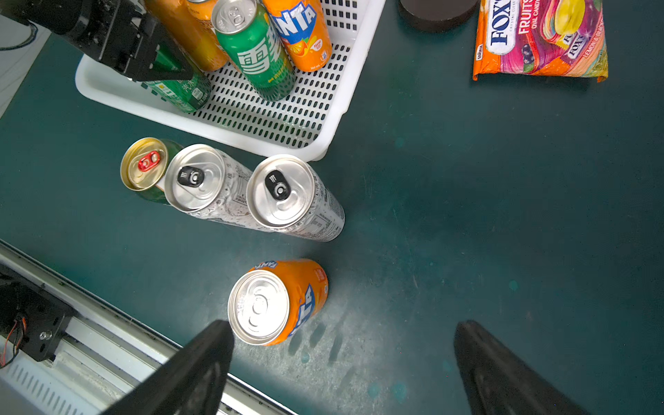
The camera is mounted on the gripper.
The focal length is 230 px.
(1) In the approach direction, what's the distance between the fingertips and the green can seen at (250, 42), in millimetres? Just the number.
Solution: 249
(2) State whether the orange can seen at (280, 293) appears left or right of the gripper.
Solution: left
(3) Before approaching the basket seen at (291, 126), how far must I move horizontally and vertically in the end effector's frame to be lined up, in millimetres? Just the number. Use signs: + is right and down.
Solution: -73, -28
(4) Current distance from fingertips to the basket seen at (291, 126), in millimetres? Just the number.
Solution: 313
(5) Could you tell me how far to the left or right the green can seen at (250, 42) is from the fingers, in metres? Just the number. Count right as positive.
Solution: -0.103
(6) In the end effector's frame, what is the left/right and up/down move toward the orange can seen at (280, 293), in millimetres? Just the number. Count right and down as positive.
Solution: -49, 59
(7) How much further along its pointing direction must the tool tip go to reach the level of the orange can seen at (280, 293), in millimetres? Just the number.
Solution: 77
